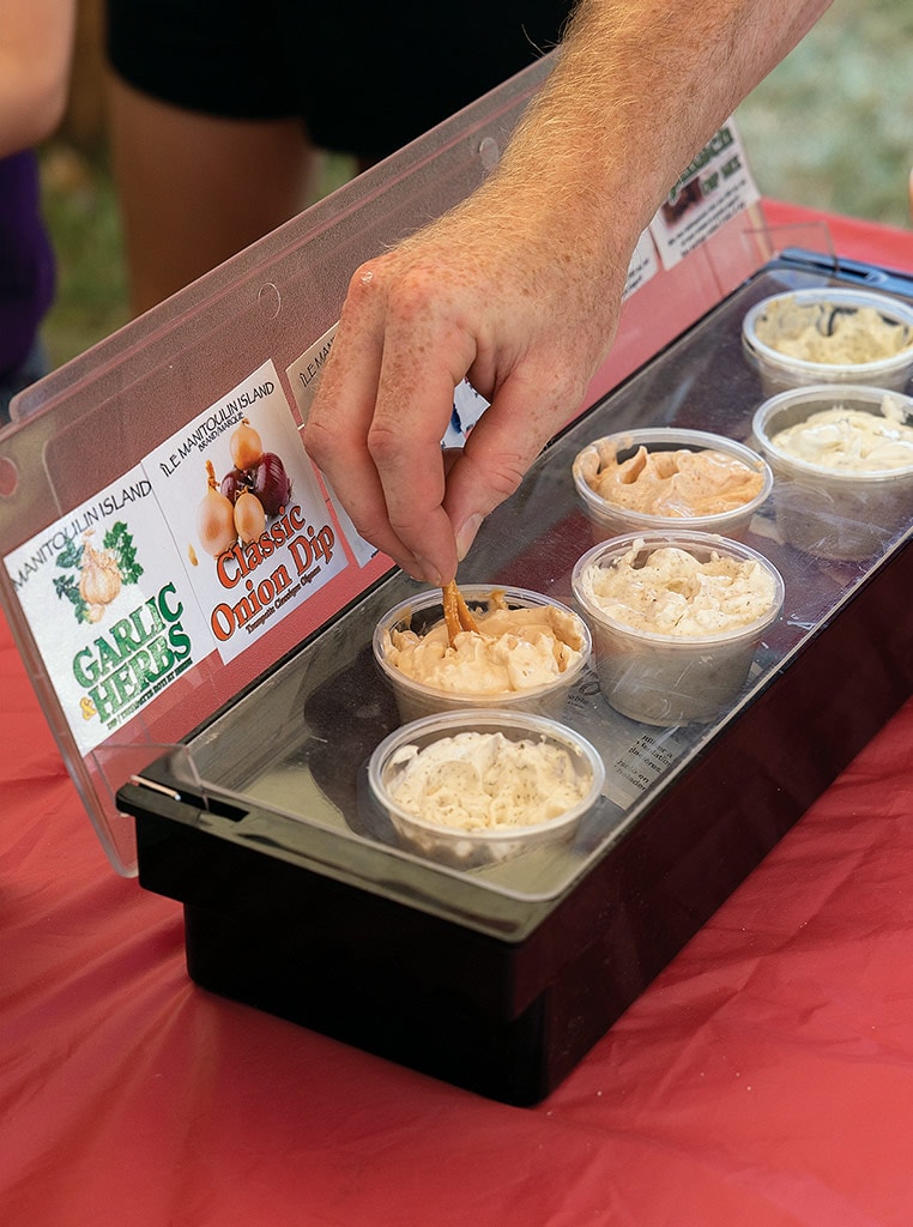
Operator: What's the range from the camera to the beige dip at 493,651? Answer in cm.
Robot: 79.2
Operator: camera to the plastic sample cup at 484,784 distance pls
Answer in cm.
Robot: 74.5
Operator: How far does the camera sit from the white creamy dip at 487,780? Answer in cm.
Robot: 74.6
Operator: Using depth, how far is the plastic sample cup at 484,784 from the white creamy dip at 487,780? Answer in cm.
Robot: 0.2
Operator: From where this photo was taken, how far away is the surface at 467,870? Answer in cm.
Robot: 71.0
Operator: How far from the camera would you say the surface at 452,1008 is? Answer in cm.
Robot: 71.5
Operator: Find the depth of the surface at 392,683. Answer in cm.
Robot: 79.2
Operator: Report the point-to-point distance between the surface at 467,870 and the beige dip at 493,651. Answer in cm.
Robot: 10.5
